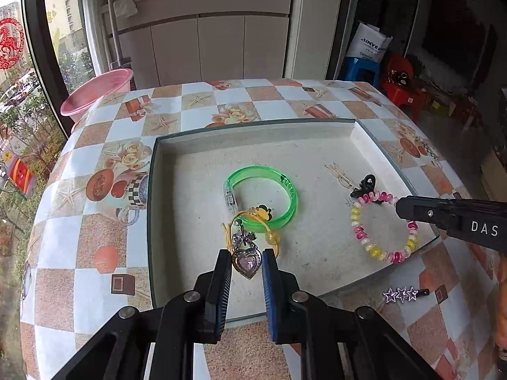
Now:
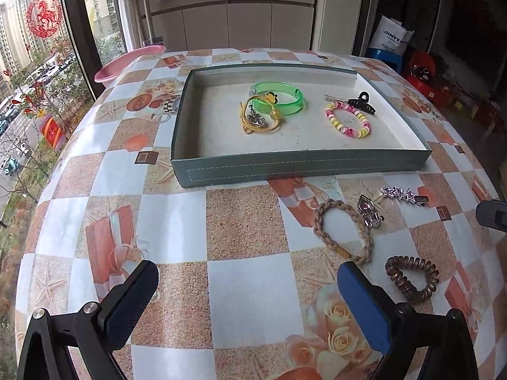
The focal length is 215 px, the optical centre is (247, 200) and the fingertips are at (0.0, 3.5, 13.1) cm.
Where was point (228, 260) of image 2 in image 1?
out of view
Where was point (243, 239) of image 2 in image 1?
out of view
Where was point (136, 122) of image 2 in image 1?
[100, 223]
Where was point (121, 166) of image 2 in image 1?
[96, 295]
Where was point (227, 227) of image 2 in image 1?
[230, 371]
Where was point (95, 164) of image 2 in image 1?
[68, 288]
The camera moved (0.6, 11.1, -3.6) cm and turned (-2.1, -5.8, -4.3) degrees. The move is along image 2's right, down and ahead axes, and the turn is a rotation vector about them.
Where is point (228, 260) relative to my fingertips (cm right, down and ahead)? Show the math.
In image 1: out of view, so can't triangulate
Depth ~ 15.8 cm
Right of the camera = (x - centre x) * depth / focal length = (228 - 247) * 15.8 / 215 = -1.4 cm
Down from the camera = (y - centre y) * depth / focal length = (260 - 200) * 15.8 / 215 = 4.4 cm
From the fingertips = (right, down, depth) - fingertips = (-1.4, 4.4, 15.8) - (0.0, 3.5, 13.1) = (-1.4, 0.9, 2.7) cm
Between the fingers? no
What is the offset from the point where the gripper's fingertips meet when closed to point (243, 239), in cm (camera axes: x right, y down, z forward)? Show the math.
In image 1: out of view, so can't triangulate
Depth ~ 16.9 cm
Right of the camera = (x - centre x) * depth / focal length = (243 - 247) * 16.9 / 215 = -0.3 cm
Down from the camera = (y - centre y) * depth / focal length = (239 - 200) * 16.9 / 215 = 3.1 cm
From the fingertips = (right, down, depth) - fingertips = (-0.3, 3.1, 16.9) - (0.0, 3.5, 13.1) = (-0.3, -0.4, 3.8) cm
Between the fingers? no
